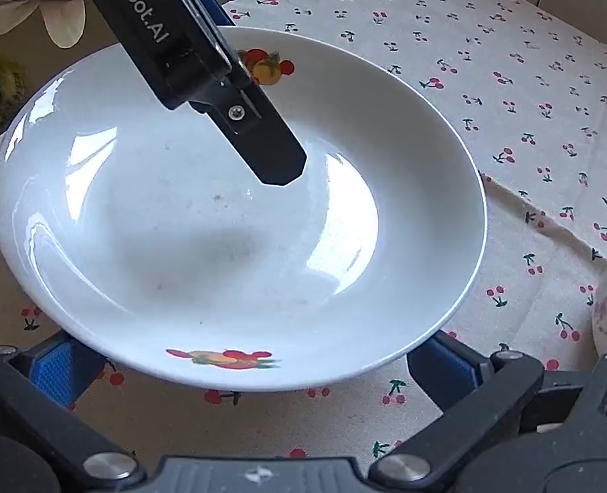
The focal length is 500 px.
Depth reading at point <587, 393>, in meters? I'd estimate 0.075 m.
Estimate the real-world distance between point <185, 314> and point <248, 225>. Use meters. About 0.039 m apart.
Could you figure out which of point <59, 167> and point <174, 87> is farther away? Point <59, 167> is deeper.
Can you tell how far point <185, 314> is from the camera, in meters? Roughly 0.140 m.
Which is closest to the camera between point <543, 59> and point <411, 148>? Looks like point <411, 148>.
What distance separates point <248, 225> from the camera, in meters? Point <248, 225> sits about 0.163 m away.
